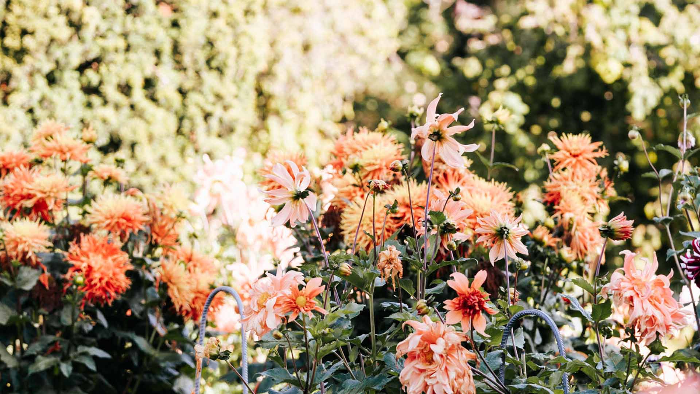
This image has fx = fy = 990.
What depth would a depth sensor at the camera report for the dahlia stem located at (426, 217)?
[1] 0.91 meters
[2] 1.70 meters
Answer: 2
Which sits closer to the camera, the point at (641, 282) or the point at (585, 233), in this frame?
[1] the point at (585, 233)
[2] the point at (641, 282)
Answer: 2
how far between the cactus dahlia flower located at (645, 299) and the point at (667, 319)
[1] 0.03 meters
[2] 0.05 meters
Answer: 2
I'd like to know the distance between the dahlia stem located at (426, 217) and the point at (433, 128).
[1] 0.15 meters
[2] 0.26 meters
Answer: 1
Estimate the camera's range to the cactus dahlia flower located at (645, 299).
[1] 2.41 meters
[2] 1.56 meters
[3] 1.01 meters
[4] 0.65 meters
Answer: 2
Looking at this photo, what's the depth of the point at (433, 128)?
[1] 1.68 meters
[2] 2.36 meters
Answer: 1
What's the depth to the point at (667, 319)?
[1] 1.56 meters
[2] 0.77 meters
Answer: 1
The point at (585, 233) from the point at (641, 282), distance?
[1] 0.37 meters
[2] 0.21 meters
[3] 1.11 meters
[4] 0.64 meters
Answer: 4
